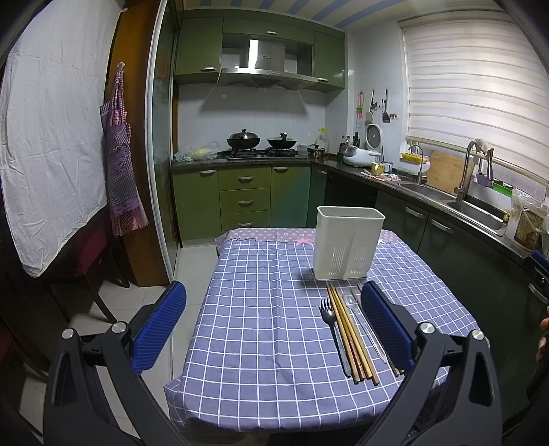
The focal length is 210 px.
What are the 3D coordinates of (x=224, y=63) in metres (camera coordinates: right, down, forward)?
(-0.526, -1.773, 1.777)

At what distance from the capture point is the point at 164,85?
123.8 centimetres

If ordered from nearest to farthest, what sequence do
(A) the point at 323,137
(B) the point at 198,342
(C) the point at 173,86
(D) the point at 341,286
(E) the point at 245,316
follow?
(B) the point at 198,342
(E) the point at 245,316
(D) the point at 341,286
(C) the point at 173,86
(A) the point at 323,137

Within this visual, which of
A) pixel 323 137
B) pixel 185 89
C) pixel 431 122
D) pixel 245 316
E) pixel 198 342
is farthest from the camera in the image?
pixel 323 137

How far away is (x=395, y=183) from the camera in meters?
1.17

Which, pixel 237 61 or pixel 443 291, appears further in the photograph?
pixel 237 61

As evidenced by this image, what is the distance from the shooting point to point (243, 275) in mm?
482

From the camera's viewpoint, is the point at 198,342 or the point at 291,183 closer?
the point at 198,342

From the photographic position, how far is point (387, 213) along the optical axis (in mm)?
1135

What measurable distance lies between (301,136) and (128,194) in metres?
2.02

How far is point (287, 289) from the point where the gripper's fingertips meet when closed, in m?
0.33

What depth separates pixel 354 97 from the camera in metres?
1.91

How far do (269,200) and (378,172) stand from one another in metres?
1.05

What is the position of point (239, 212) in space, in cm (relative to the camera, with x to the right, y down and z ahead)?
(-30.9, -11.8, 195.7)

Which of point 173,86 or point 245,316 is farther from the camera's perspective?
point 173,86

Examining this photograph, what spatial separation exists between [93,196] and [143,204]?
1.166ft

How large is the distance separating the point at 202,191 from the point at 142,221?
69.3cm

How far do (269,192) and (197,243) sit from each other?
0.86 meters

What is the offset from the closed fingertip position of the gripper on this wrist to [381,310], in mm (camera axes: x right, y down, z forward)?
(50, 5, -48)

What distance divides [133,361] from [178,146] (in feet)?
7.67

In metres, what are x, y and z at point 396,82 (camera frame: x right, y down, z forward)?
(1.130, -1.297, 1.343)

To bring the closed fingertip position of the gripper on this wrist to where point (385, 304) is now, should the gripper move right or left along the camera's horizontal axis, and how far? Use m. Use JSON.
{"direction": "right", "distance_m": 0.052}

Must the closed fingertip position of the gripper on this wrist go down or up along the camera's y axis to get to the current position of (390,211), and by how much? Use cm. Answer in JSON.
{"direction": "up", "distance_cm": 11.5}

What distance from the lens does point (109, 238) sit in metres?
1.12

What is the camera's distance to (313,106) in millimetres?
2285

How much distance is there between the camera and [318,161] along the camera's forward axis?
1.91 metres

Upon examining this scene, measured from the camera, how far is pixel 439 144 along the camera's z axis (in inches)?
46.25
